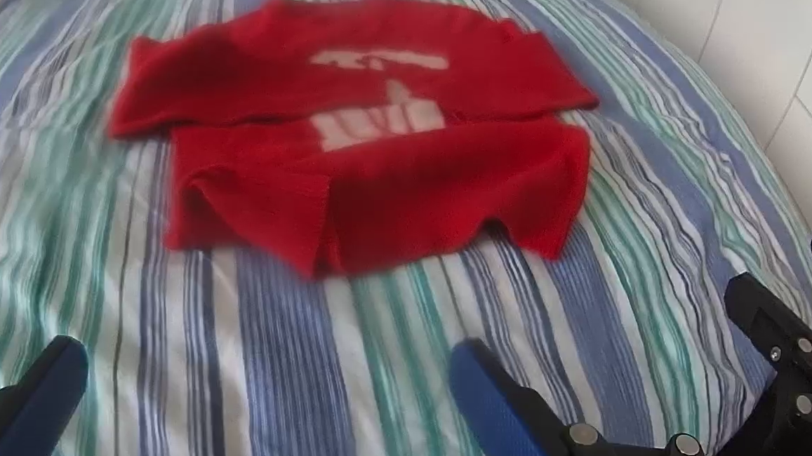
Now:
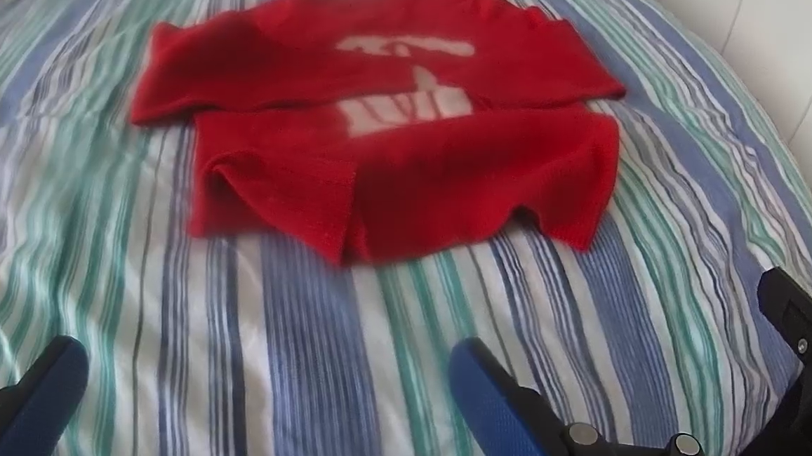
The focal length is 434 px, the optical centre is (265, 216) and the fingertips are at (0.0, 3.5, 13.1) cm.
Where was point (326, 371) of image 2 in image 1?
[300, 379]
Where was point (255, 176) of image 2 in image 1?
[231, 190]
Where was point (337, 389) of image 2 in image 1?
[312, 396]
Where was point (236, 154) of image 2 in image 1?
[212, 168]
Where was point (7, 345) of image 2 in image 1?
out of view
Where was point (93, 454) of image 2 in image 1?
out of view
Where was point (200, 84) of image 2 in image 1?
[177, 99]
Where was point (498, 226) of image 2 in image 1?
[469, 237]
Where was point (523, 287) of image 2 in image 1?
[493, 296]
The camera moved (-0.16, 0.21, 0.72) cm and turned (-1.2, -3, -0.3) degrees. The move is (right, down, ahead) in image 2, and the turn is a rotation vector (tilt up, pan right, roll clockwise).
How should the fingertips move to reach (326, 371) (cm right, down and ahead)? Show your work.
Match in image 1: (300, 379)
Lens distortion: small
Corrected for the turn = (300, 379) rotated by (1.2, 3, 0.3) degrees = (322, 370)
Disparity in x = 322 - 326 = -4 px, too small to triangulate
Estimated depth ≈ 20.4 cm
Right of the camera ≈ 3.0 cm
Down from the camera ≈ 7.7 cm
Offset = (right, down, depth) - fingertips = (3.0, 7.7, 20.4) - (0.0, 3.5, 13.1) = (3.0, 4.2, 7.3) cm
Between the fingers? no
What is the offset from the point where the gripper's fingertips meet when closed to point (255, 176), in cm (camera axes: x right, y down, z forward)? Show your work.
Match in image 1: (231, 190)
Lens distortion: small
Corrected for the turn = (231, 190) rotated by (1.2, 3, 0.3) degrees = (254, 181)
Disparity in y = 181 - 176 = 5 px, too small to triangulate
Estimated depth ≈ 25.7 cm
Right of the camera = (x - centre x) · depth / focal length = (255 - 265) · 25.7 / 434 = -0.6 cm
Down from the camera = (y - centre y) · depth / focal length = (176 - 216) · 25.7 / 434 = -2.4 cm
Offset = (right, down, depth) - fingertips = (-0.6, -2.4, 25.7) - (0.0, 3.5, 13.1) = (-0.6, -5.9, 12.6) cm
Between the fingers? no
